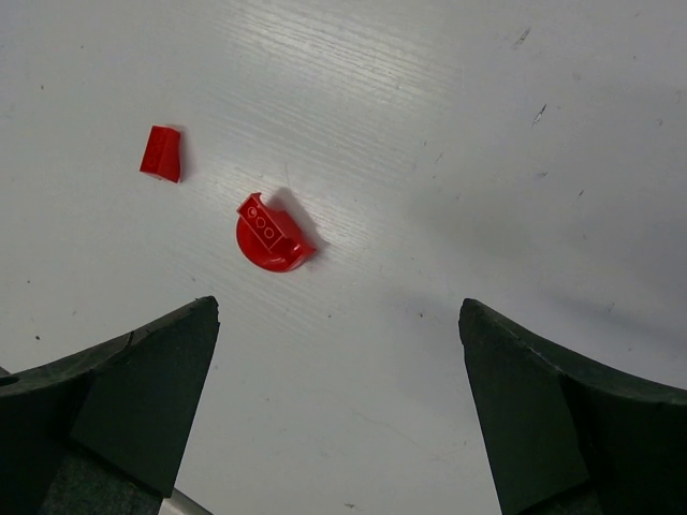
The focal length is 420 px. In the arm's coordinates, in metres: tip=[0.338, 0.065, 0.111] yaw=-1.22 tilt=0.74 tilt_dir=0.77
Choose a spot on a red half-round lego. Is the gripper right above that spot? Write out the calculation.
Red half-round lego: pixel (271, 238)
Where the gripper would land: (406, 252)
Error right in the picture ≈ -0.078 m
Error up in the picture ≈ 0.006 m
Picture right, in the arm's axes = (cos(yaw), sin(yaw)) = (cos(-1.22), sin(-1.22)) = (0.344, -0.939)
Picture up, in the arm's axes = (-sin(yaw), cos(yaw)) = (0.939, 0.344)
Move = error right * picture right + error up * picture up = -0.078 * (0.344, -0.939) + 0.006 * (0.939, 0.344) = (-0.021, 0.075) m
Target = tip + move = (0.338, 0.065) + (-0.021, 0.075) = (0.317, 0.140) m
Length of the move = sqrt((-0.021)^2 + 0.075^2) = 0.078 m
Lined up (within 0.02 m)? 0.078 >= 0.02, so no
